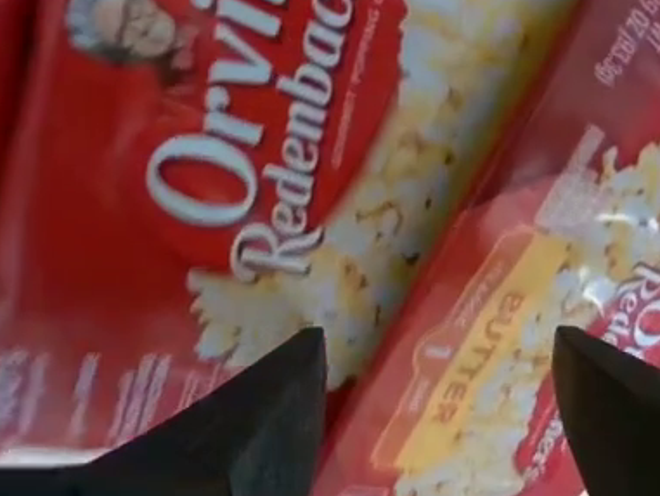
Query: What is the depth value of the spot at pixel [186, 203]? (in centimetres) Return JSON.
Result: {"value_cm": 10.0}
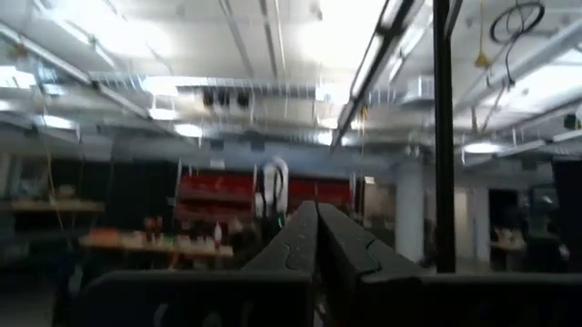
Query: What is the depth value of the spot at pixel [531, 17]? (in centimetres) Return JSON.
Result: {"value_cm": 252.1}
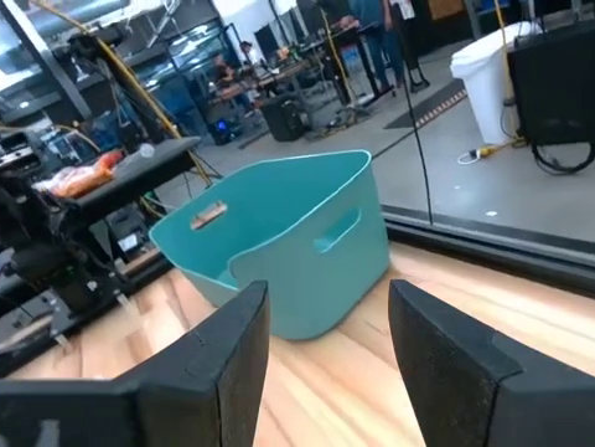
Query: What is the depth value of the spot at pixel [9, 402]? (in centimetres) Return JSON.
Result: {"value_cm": 3.5}
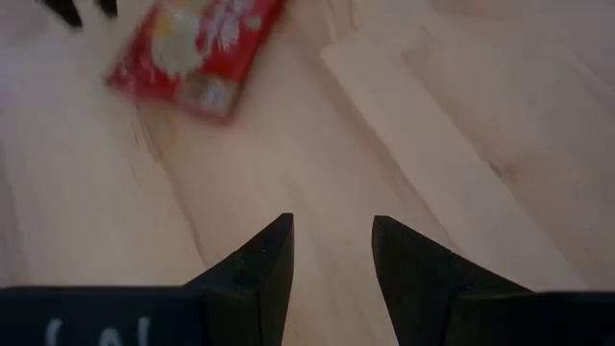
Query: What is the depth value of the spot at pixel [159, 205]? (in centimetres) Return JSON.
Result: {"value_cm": 20.7}
